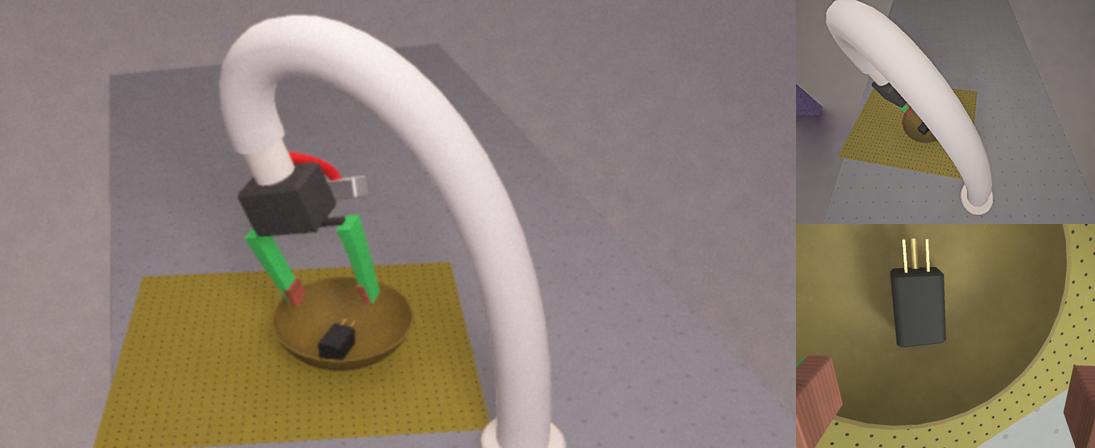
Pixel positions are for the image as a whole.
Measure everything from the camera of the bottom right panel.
- gripper line to the bowl, vertical (wrist cam): Up 1.2 cm.
- the bowl lateral side vs the fingertips: Left.
- the bowl forward distance from tips along the gripper's pointing direction: 7.2 cm.
